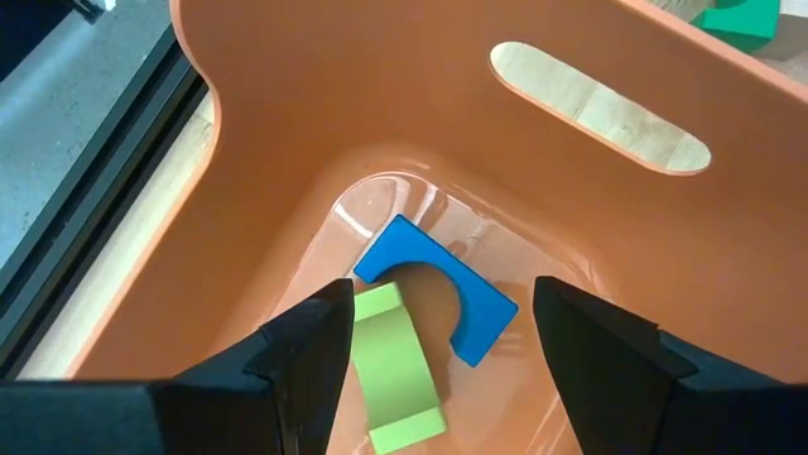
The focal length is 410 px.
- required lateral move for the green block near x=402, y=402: Left
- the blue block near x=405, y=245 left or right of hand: Left
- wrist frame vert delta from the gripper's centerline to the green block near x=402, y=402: 60 mm down
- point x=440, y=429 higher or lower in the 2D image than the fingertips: Lower
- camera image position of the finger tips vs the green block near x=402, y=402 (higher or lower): Higher
